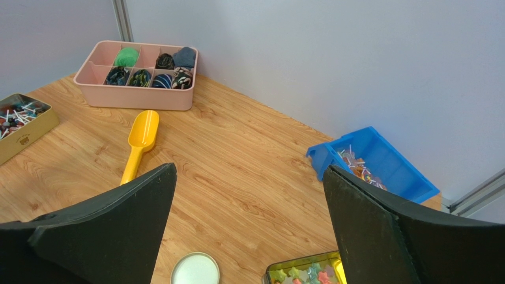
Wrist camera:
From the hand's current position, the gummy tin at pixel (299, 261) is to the right.
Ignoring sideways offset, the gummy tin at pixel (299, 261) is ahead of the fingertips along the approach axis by 0.046 metres.
